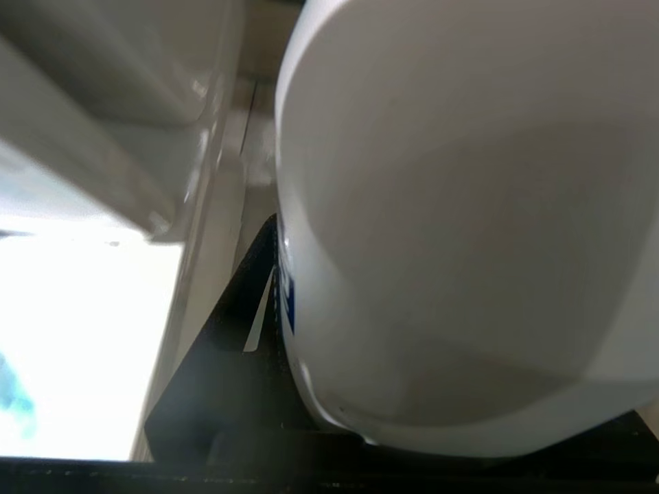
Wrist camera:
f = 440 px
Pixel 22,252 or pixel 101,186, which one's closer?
pixel 101,186
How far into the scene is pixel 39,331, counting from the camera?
approximately 34.8 centimetres
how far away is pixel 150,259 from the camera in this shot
approximately 35.4 centimetres
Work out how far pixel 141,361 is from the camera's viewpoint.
approximately 34.8 centimetres
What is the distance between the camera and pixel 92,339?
approximately 34.8 centimetres
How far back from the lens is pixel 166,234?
approximately 34.7 centimetres
